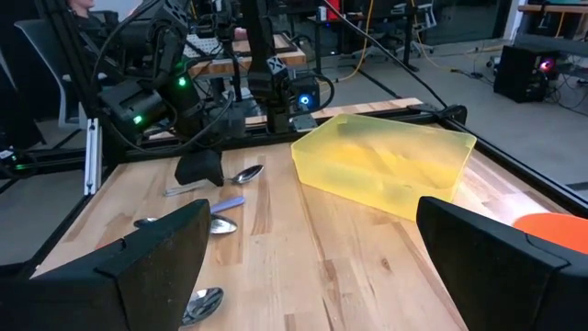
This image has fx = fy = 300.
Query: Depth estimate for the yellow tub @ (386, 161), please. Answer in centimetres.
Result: The range from the camera to the yellow tub @ (386, 161) is 56.8cm.
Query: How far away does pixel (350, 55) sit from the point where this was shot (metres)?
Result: Along the camera's viewing axis, pixel (350, 55) is 4.847m out.
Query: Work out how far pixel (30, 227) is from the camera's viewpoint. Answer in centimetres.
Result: Measured from the camera, pixel (30, 227) is 187.6cm away.
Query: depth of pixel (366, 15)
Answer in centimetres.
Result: Seen from the camera, pixel (366, 15) lies at a depth of 402.4cm.
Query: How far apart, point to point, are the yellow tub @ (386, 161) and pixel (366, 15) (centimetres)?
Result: Straight-line distance, the yellow tub @ (386, 161) to pixel (366, 15): 407.6cm.
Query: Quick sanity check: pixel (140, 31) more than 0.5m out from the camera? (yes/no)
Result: No
